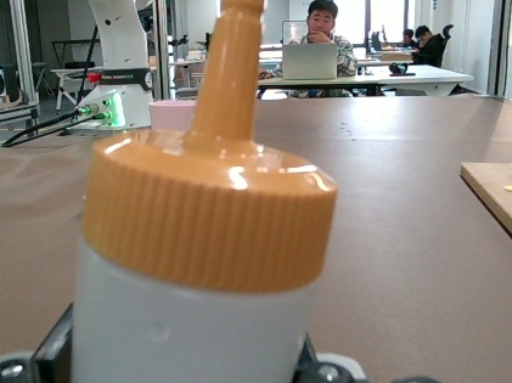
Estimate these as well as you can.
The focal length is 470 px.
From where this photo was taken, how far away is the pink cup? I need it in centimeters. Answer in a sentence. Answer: The distance from the camera to the pink cup is 55.2 cm.
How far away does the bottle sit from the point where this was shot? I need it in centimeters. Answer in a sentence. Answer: The camera is separated from the bottle by 8.4 cm.
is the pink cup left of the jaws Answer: Yes.
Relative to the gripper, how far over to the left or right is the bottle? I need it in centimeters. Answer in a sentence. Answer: The side offset from the fingertips to the bottle works out to 0.8 cm to the right.
